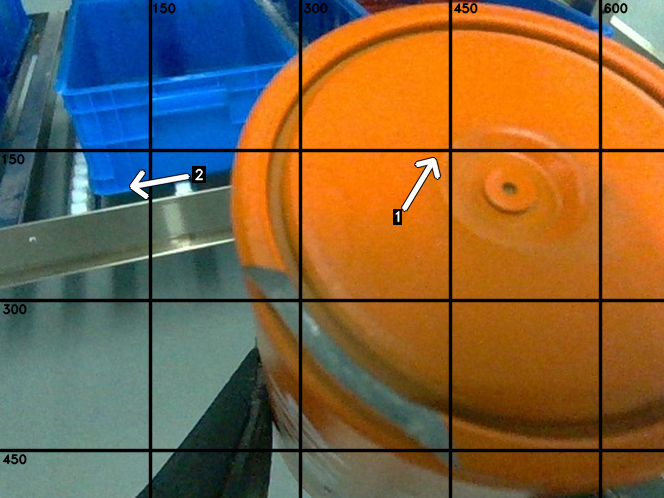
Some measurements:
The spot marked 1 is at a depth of 6 centimeters.
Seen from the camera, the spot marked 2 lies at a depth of 78 centimeters.
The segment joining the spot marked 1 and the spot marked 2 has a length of 78 centimeters.
